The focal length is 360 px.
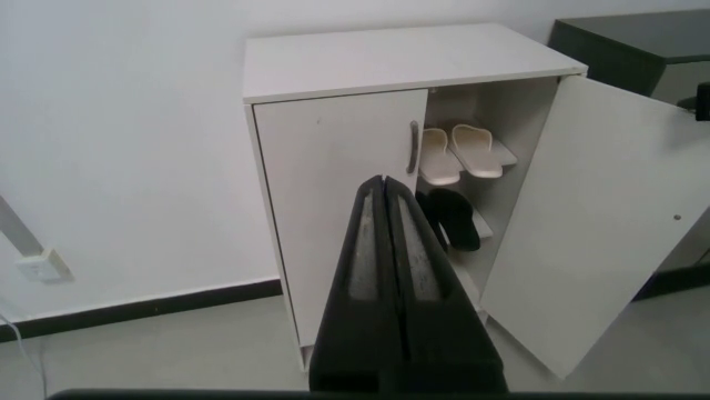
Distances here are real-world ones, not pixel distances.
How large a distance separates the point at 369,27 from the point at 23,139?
0.669 metres

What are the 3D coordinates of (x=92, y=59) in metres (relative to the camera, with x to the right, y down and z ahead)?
(-0.439, -0.243, 0.607)

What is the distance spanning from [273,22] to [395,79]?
29.7 cm

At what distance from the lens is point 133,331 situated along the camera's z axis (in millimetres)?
994

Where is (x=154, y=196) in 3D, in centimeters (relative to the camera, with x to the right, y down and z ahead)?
(-43.5, -1.8, 79.3)

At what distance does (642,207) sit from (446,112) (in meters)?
0.426

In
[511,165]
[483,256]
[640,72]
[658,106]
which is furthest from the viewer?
[483,256]

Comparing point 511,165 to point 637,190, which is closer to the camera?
point 637,190

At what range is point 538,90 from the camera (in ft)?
1.995

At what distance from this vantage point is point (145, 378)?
36.04 inches

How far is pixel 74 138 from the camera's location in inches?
26.79

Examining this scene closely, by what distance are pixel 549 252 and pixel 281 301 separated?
0.719 metres

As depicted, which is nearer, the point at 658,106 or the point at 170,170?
the point at 658,106

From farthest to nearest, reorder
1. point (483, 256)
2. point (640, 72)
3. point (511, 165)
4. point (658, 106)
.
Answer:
1. point (483, 256)
2. point (511, 165)
3. point (640, 72)
4. point (658, 106)

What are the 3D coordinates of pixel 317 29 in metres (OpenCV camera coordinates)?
(-0.065, -0.314, 0.653)

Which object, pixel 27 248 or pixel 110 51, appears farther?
pixel 27 248

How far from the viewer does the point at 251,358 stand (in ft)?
3.117

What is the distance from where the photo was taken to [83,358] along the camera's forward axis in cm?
94.7

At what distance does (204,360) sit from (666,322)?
51.98 inches

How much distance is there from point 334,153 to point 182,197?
0.467 metres

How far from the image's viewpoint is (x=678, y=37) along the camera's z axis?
0.636 metres

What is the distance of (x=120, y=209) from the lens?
797 millimetres

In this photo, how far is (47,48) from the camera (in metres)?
0.585
